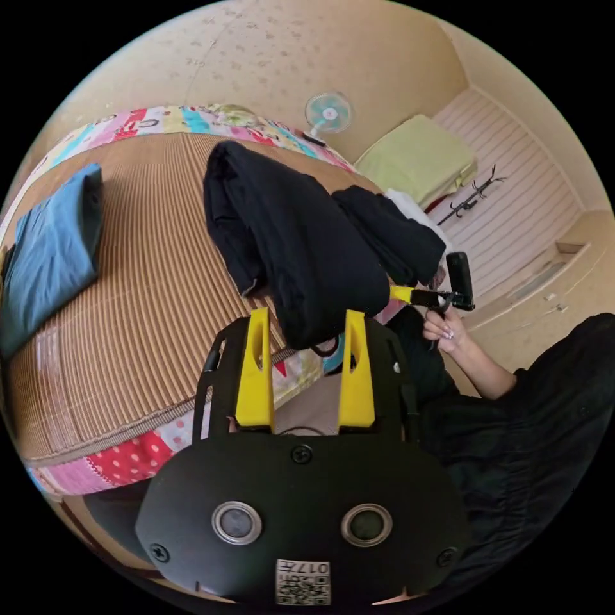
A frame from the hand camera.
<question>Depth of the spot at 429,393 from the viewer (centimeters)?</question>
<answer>41.4 cm</answer>
